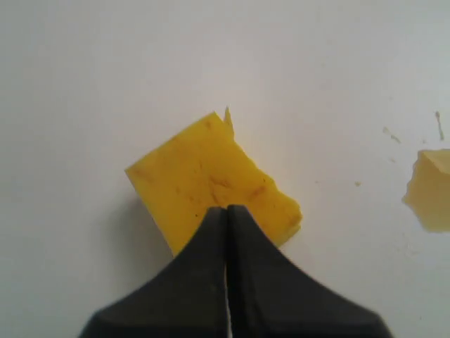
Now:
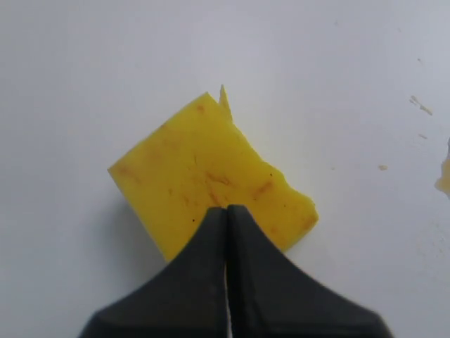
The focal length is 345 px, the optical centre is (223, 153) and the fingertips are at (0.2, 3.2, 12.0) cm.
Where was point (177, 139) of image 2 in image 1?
[186, 148]
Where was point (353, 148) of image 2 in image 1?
[334, 166]
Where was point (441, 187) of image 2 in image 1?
[407, 202]
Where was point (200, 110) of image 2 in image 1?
[208, 125]
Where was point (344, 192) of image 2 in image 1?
[326, 203]
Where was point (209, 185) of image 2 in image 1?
[211, 186]
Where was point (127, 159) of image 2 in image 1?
[142, 162]
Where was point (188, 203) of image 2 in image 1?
[192, 201]
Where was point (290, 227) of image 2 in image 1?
[278, 224]
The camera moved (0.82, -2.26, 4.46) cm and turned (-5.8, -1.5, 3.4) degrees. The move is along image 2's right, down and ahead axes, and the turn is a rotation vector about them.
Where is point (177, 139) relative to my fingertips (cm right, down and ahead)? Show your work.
Match in image 1: (186, 148)
Lens distortion: small
Corrected for the turn = (186, 148) rotated by (5.8, 1.5, -3.4) degrees = (194, 115)
Parallax in y = 115 − 139 = -24 px
Pixels from centre = 115 − 153 = -38 px
Depth = (focal length × move down − pixels from centre × move ahead) / parallax = (345 × (-2.26) − (-38) × 4.46) / (-24) = (-779.7 − (-169.48)) / (-24) = -610.22 / (-24) = 25.4 cm
Right of the camera = (x − centre x) × depth / focal length = (177 − 223) × 25.4 / 345 = -3.4 cm
Down from the camera = (y − centre y) × depth / focal length = (139 − 153) × 25.4 / 345 = -1.0 cm
Offset = (right, down, depth) − fingertips = (-3.4, -1.0, 25.4) − (0.2, 3.2, 12.0) = (-3.6, -4.2, 13.4) cm
Is that point where the fingertips would close? no
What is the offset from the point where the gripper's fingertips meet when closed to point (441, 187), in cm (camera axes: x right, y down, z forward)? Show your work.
Match in image 1: (407, 202)
Lens distortion: small
Corrected for the turn = (407, 202) rotated by (5.8, 1.5, -3.4) degrees = (419, 156)
Parallax in y = 156 − 187 = -31 px
Pixels from centre = 156 − 153 = 3 px
Depth = (focal length × move down − pixels from centre × move ahead) / parallax = (345 × (-2.26) − 3 × 4.46) / (-31) = (-779.7 − 13.38) / (-31) = -793.08 / (-31) = 25.6 cm
Right of the camera ≈ 16.0 cm
Down from the camera ≈ 2.5 cm
Offset = (right, down, depth) − fingertips = (16.0, 2.5, 25.6) − (0.2, 3.2, 12.0) = (15.8, -0.7, 13.6) cm
Is that point where the fingertips would close? no
